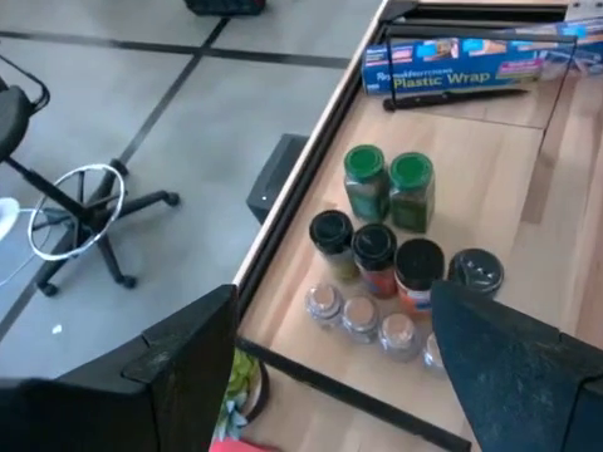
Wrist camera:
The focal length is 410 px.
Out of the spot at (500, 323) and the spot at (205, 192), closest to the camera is the spot at (500, 323).
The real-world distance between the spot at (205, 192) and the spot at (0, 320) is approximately 1.1 meters.
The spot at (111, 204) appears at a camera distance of 1.7 meters.
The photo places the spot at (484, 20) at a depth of 0.7 meters.
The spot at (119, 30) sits 2.7 meters from the camera.
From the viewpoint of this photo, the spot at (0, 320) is 1.7 meters away.
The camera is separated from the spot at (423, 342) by 0.4 meters.
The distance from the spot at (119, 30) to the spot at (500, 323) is 3.2 meters.
